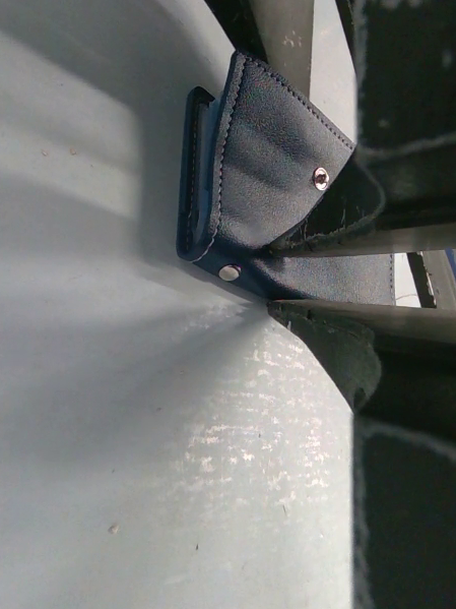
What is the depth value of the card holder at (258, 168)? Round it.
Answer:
14 cm
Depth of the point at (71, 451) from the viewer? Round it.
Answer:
9 cm
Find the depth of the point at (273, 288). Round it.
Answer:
15 cm
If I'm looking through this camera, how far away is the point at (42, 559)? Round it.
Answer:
8 cm
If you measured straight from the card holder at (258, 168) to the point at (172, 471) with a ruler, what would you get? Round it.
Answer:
10 cm
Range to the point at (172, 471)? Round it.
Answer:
11 cm
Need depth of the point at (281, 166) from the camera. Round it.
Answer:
15 cm
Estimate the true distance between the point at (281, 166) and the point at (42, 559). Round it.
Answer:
13 cm
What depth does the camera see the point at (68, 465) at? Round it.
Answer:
9 cm
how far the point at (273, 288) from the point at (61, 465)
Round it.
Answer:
9 cm
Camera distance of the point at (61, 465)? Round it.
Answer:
9 cm
